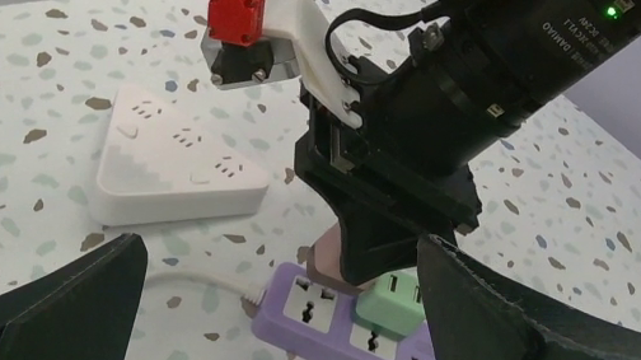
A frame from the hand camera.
Q: How far would my fingertips travel in a straight line to get to the white power strip at column 178, row 154, in millimeters? Number only.
A: 248
Q: How far forward until the jaws are level with the green plug at column 394, row 303, in millimeters? Number only.
A: 62
